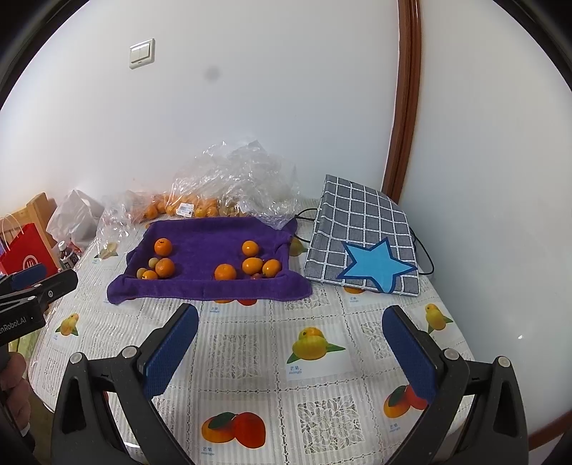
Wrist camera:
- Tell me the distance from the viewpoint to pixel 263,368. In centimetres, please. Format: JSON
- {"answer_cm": 27.5}
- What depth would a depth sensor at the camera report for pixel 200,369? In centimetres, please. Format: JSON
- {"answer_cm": 26.3}
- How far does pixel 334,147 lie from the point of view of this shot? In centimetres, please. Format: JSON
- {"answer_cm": 63.0}
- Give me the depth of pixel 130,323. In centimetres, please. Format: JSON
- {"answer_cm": 30.2}
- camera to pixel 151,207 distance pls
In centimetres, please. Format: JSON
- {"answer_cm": 55.5}
